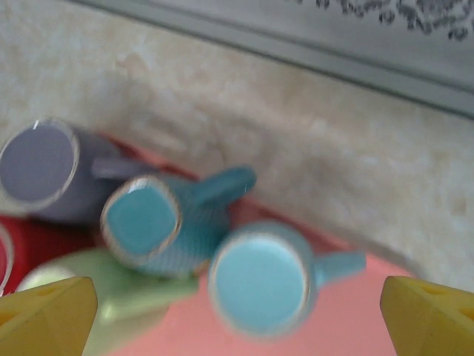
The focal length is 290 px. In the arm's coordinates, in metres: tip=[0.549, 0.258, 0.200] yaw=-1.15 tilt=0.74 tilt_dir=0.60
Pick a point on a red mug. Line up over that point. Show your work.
Red mug: pixel (30, 242)
Spot straight below the gripper: (258, 279)
Error right in the picture ≈ -0.177 m
Error up in the picture ≈ 0.022 m
Picture right, in the arm's axes = (cos(yaw), sin(yaw)) = (cos(-1.15), sin(-1.15)) = (0.408, -0.913)
Picture up, in the arm's axes = (-sin(yaw), cos(yaw)) = (0.913, 0.408)
Move = error right × picture right + error up × picture up = -0.177 × (0.408, -0.913) + 0.022 × (0.913, 0.408) = (-0.052, 0.171) m
Target = tip + move = (0.549, 0.258) + (-0.052, 0.171) = (0.497, 0.429) m
Length of the move = √((-0.052)² + 0.171²) = 0.179 m
Lined up before the move (within 0.02 m)? 0.179 ≥ 0.02, so no
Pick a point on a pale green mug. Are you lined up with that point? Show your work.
Pale green mug: pixel (134, 300)
Spot straight below the gripper: (258, 279)
Error right in the picture ≈ -0.086 m
Error up in the picture ≈ -0.016 m
Picture right, in the arm's axes = (cos(yaw), sin(yaw)) = (cos(-1.15), sin(-1.15)) = (0.408, -0.913)
Picture up, in the arm's axes = (-sin(yaw), cos(yaw)) = (0.913, 0.408)
Move = error right × picture right + error up × picture up = -0.086 × (0.408, -0.913) + (-0.016) × (0.913, 0.408) = (-0.050, 0.072) m
Target = tip + move = (0.549, 0.258) + (-0.050, 0.072) = (0.499, 0.330) m
Length of the move = √((-0.050)² + 0.072²) = 0.088 m
Lined up (within 0.02 m)? 0.088 ≥ 0.02, so no
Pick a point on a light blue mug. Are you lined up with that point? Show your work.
Light blue mug: pixel (165, 222)
Spot straight below the gripper: (258, 279)
Error right in the picture ≈ -0.057 m
Error up in the picture ≈ 0.032 m
Picture right, in the arm's axes = (cos(yaw), sin(yaw)) = (cos(-1.15), sin(-1.15)) = (0.408, -0.913)
Picture up, in the arm's axes = (-sin(yaw), cos(yaw)) = (0.913, 0.408)
Move = error right × picture right + error up × picture up = -0.057 × (0.408, -0.913) + 0.032 × (0.913, 0.408) = (0.006, 0.065) m
Target = tip + move = (0.549, 0.258) + (0.006, 0.065) = (0.555, 0.323) m
Length of the move = √(0.006² + 0.065²) = 0.065 m
Lined up (within 0.02 m)? 0.065 ≥ 0.02, so no
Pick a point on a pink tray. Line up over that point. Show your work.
Pink tray: pixel (344, 325)
Spot straight below the gripper: (258, 279)
Error right in the picture ≈ 0.063 m
Error up in the picture ≈ -0.043 m
Picture right, in the arm's axes = (cos(yaw), sin(yaw)) = (cos(-1.15), sin(-1.15)) = (0.408, -0.913)
Picture up, in the arm's axes = (-sin(yaw), cos(yaw)) = (0.913, 0.408)
Move = error right × picture right + error up × picture up = 0.063 × (0.408, -0.913) + (-0.043) × (0.913, 0.408) = (-0.014, -0.075) m
Target = tip + move = (0.549, 0.258) + (-0.014, -0.075) = (0.535, 0.183) m
Length of the move = √((-0.014)² + (-0.075)²) = 0.076 m
Lined up before the move (within 0.02 m)? 0.076 ≥ 0.02, so no
